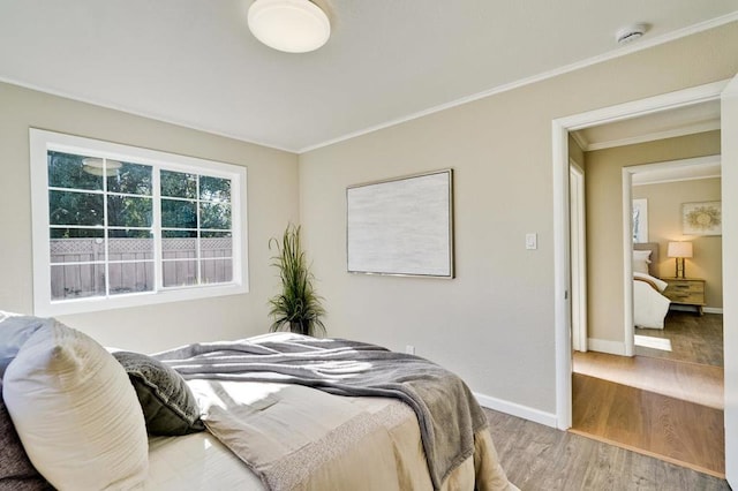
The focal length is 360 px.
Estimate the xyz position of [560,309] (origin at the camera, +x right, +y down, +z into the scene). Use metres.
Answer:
(1.33, 0.44, 2.45)

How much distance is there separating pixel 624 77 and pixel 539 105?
0.50 meters

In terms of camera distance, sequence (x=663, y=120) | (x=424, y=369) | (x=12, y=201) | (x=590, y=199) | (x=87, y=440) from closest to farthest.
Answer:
(x=87, y=440) → (x=424, y=369) → (x=12, y=201) → (x=663, y=120) → (x=590, y=199)

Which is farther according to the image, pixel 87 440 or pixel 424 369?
pixel 424 369

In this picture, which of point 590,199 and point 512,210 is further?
point 590,199

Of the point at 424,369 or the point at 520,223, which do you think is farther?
the point at 520,223

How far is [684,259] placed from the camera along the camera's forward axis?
6.24 meters

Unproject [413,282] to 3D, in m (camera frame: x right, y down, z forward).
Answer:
(0.41, 0.35, 3.28)

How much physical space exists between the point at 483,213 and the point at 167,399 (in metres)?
2.41

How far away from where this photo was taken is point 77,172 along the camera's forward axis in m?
2.87

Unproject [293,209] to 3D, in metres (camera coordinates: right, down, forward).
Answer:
(-0.92, -0.44, 4.34)

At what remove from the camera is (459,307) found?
9.72 ft

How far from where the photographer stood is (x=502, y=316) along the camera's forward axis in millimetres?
2730

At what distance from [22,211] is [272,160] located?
223cm

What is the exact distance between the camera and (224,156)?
371 centimetres

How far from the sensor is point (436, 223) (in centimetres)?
307

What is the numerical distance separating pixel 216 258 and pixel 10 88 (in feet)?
6.53

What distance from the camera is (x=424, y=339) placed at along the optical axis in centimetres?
319

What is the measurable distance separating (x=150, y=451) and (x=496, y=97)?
2.94 meters

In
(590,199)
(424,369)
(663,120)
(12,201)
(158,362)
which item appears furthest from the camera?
(590,199)

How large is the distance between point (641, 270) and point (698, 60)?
546cm

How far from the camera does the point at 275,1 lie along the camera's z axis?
64.2 inches

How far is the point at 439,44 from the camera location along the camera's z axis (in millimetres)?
2102
